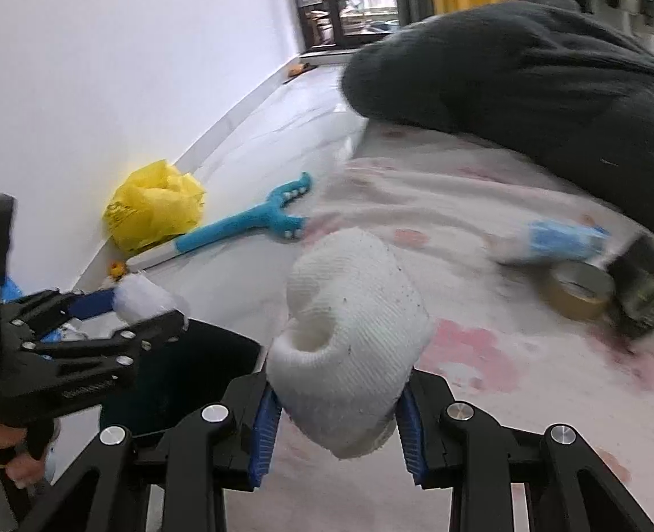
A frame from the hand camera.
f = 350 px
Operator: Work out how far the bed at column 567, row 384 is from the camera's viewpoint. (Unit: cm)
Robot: 16.2 centimetres.
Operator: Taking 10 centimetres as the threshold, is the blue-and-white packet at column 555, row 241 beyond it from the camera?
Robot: Yes.
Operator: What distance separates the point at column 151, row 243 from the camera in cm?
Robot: 98.9 centimetres.
